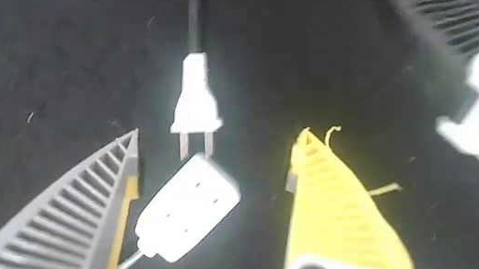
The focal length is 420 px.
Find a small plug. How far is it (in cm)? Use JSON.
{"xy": [196, 111], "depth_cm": 22.2}
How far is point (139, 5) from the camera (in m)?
0.223
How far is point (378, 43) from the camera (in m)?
0.216
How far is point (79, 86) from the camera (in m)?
0.226
